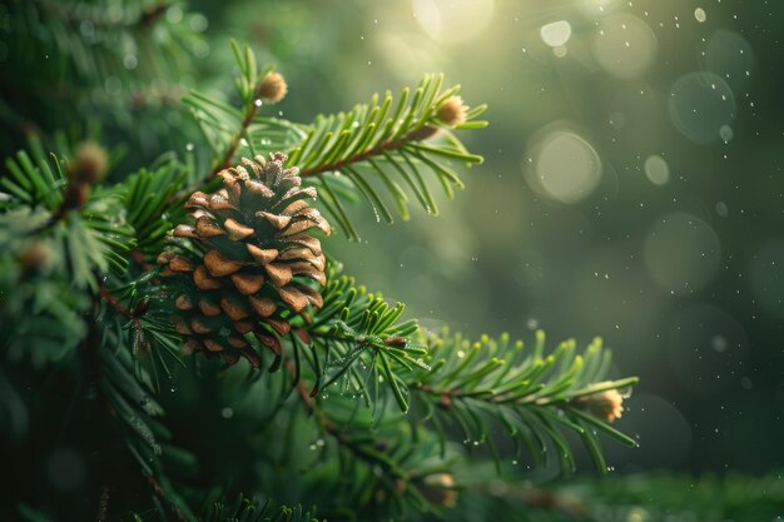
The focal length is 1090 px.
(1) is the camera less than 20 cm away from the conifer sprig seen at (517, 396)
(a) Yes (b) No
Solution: (b) No
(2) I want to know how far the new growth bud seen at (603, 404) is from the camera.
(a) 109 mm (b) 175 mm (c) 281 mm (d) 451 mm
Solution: (c) 281 mm
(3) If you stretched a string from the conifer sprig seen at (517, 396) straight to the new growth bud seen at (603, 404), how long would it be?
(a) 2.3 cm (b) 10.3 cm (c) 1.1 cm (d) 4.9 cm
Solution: (a) 2.3 cm
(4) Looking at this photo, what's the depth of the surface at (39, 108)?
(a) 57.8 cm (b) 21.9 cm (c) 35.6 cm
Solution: (c) 35.6 cm
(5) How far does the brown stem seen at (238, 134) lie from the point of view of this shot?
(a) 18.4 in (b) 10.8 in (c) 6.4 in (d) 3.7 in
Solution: (b) 10.8 in
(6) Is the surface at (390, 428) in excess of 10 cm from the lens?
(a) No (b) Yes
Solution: (b) Yes
